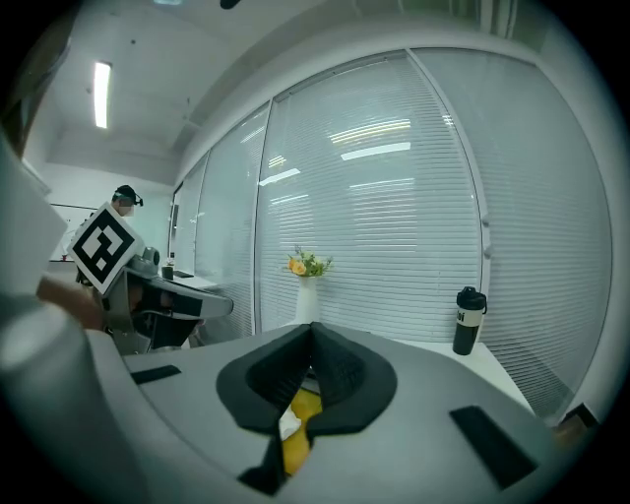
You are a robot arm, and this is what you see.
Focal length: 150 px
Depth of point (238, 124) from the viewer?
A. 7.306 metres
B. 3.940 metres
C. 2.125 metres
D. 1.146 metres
D
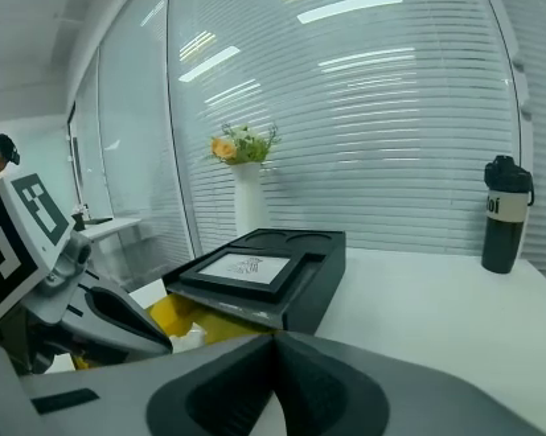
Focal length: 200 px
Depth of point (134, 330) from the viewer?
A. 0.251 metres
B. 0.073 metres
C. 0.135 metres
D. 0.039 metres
C
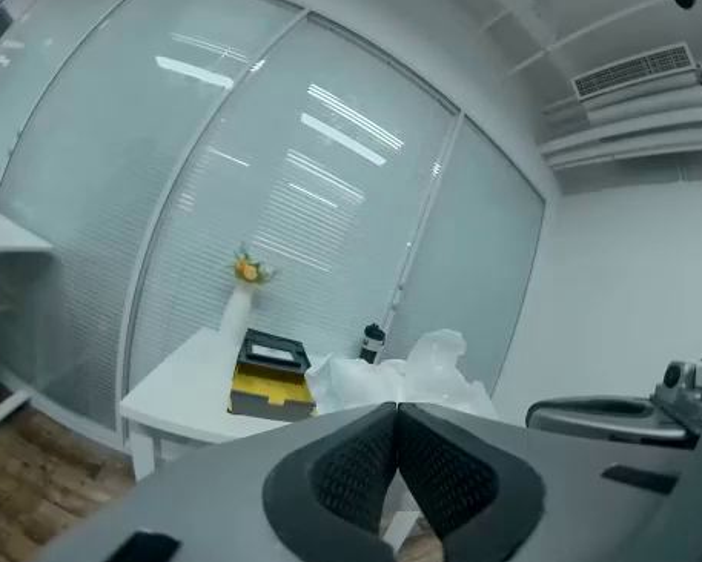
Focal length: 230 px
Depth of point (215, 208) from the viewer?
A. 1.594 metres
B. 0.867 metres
B
